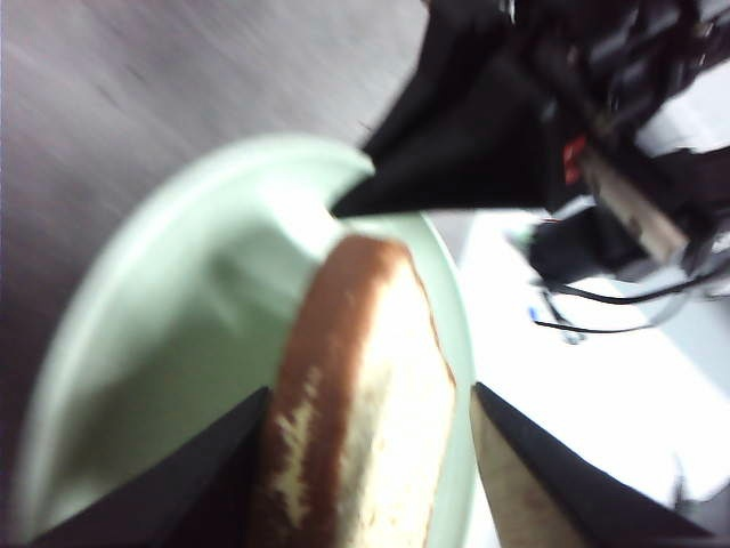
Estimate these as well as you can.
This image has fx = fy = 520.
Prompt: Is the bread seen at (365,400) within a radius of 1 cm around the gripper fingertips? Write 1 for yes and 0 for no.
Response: 0

